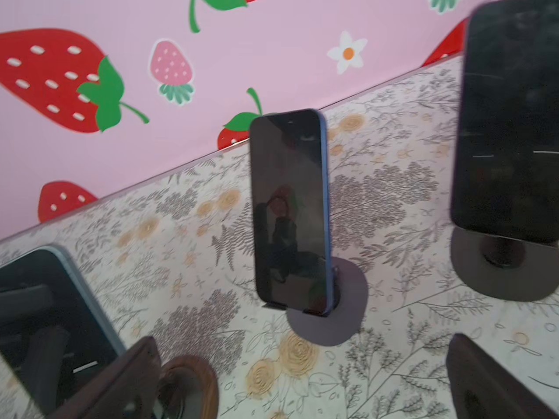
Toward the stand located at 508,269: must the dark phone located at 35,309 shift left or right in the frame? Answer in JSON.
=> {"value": "right"}
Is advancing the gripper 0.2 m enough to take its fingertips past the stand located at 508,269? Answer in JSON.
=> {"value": true}
